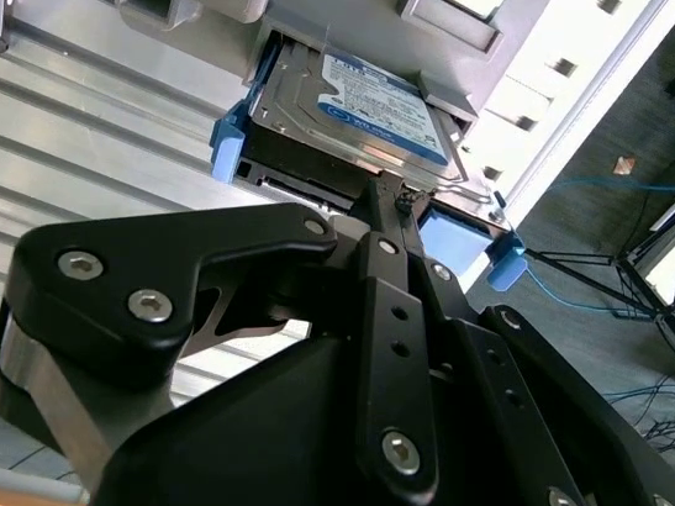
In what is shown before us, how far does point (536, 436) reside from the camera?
77mm

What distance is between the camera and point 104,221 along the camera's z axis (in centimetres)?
8.4

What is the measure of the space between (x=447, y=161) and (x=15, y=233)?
1.076 ft

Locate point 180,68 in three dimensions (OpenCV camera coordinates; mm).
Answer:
(-95, -112, 294)

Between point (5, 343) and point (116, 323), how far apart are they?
0.084 feet

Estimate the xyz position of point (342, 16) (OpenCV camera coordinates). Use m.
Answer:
(0.003, -0.133, 0.271)

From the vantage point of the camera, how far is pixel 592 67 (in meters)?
0.292

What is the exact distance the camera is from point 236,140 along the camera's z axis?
148 mm

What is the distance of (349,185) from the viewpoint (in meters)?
0.168

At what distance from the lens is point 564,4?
0.891ft

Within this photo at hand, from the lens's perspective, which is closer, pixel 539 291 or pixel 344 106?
pixel 344 106

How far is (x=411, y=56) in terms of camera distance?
282 millimetres

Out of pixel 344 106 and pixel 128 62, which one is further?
pixel 128 62

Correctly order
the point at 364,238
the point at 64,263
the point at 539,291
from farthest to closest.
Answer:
the point at 539,291 → the point at 364,238 → the point at 64,263

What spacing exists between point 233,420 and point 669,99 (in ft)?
4.508

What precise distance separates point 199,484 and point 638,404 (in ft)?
6.807

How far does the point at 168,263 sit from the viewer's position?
8.2cm

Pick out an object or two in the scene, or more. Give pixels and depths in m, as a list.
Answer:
- disk [291, 104]: 0.175 m
- white-and-blue label [384, 104]: 0.224 m
